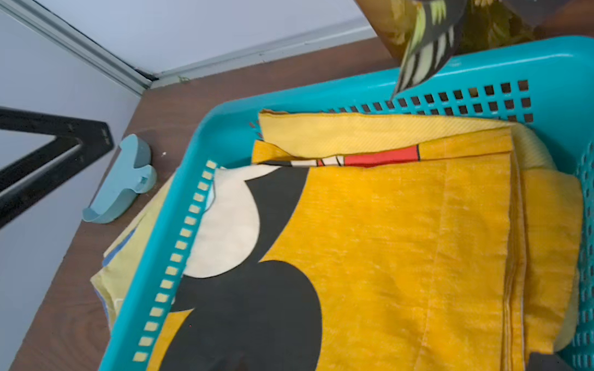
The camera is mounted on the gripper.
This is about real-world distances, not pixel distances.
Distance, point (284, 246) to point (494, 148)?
17.0 centimeters

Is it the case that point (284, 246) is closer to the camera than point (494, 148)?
No

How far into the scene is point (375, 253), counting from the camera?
25.0 centimeters

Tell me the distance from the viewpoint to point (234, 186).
34.9 centimeters

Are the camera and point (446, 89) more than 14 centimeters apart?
Yes

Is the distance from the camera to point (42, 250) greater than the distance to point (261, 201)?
Yes

